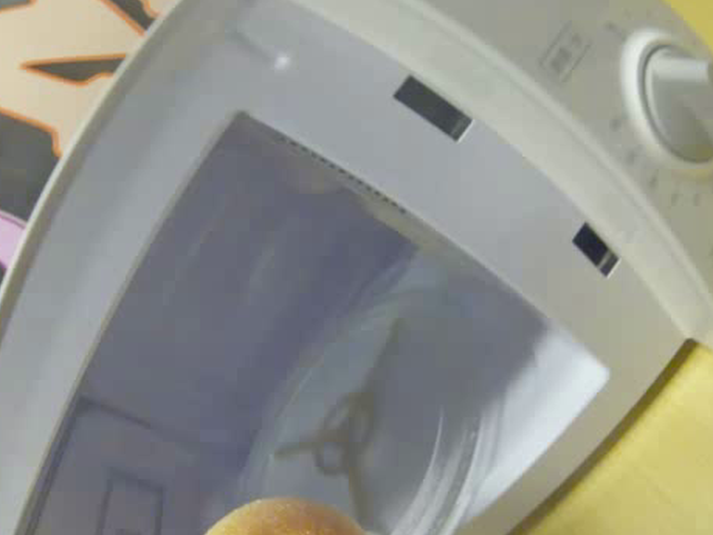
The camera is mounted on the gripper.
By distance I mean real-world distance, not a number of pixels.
Report the point-to-point distance between the point at 51,76 and the point at 608,244.
They're about 53.0 cm apart.
Which has the larger distance to the camera, the point at 524,107 or the point at 608,244?
The more distant is the point at 608,244.
Is it more than 20 cm from the camera to the point at 51,76?
Yes
Does the gap between the lens and the point at 448,151 exceed 10 cm?
Yes
I'm trying to figure out if the point at 369,135 or the point at 453,337 is closer to the camera. Which?
the point at 369,135
Checking: how far is the point at 448,151 from the point at 453,337?
roughly 15.2 cm
How far is the point at 470,489 located from the point at 524,107?
approx 17.0 cm
